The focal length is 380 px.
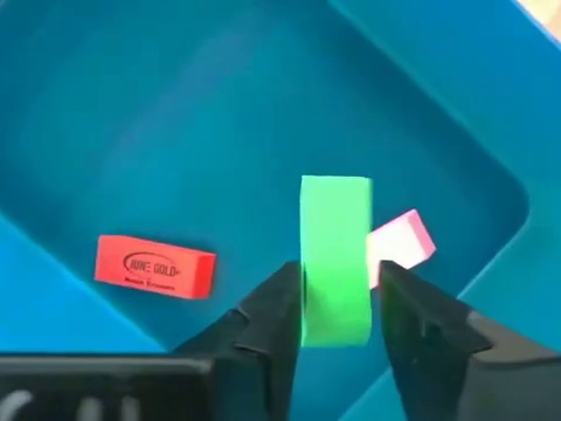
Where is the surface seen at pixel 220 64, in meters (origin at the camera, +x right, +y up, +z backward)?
(-0.026, 0.063, -0.167)

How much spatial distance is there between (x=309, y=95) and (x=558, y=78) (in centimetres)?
9.3

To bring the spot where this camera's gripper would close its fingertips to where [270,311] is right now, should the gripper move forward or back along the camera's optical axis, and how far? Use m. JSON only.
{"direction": "back", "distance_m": 0.035}

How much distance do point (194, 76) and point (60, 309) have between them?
0.115m

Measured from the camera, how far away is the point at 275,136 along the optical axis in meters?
0.168

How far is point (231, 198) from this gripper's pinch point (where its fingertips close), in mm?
80

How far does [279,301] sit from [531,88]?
0.104m

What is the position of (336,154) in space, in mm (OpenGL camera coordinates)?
(25, 25, -167)

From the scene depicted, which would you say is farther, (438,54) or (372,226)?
(372,226)

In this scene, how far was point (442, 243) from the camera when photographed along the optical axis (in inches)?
6.57

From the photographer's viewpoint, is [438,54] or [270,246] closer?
[438,54]

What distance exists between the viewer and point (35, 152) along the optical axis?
0.176 meters

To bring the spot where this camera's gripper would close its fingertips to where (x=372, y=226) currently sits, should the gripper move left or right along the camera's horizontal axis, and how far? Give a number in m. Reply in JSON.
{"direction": "right", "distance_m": 0.022}

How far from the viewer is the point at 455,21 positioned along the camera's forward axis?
0.116m

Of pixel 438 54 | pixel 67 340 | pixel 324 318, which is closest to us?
pixel 324 318

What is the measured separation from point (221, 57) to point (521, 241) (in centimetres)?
15.6

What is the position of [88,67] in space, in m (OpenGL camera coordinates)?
(-0.083, 0.062, -0.171)

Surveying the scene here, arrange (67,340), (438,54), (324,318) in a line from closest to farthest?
(324,318) → (438,54) → (67,340)

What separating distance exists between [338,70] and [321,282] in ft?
0.343

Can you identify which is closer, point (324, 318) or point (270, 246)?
point (324, 318)

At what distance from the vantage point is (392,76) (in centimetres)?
16.2

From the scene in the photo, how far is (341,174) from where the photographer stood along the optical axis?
167 mm

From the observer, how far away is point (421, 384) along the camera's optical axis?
7.3cm

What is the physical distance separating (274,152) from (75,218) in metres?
0.094

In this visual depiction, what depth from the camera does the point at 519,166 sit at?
15.5 cm

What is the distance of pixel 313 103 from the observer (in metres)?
0.165

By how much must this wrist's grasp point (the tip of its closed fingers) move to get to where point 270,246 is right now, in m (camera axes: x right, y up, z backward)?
(-0.023, 0.004, -0.064)
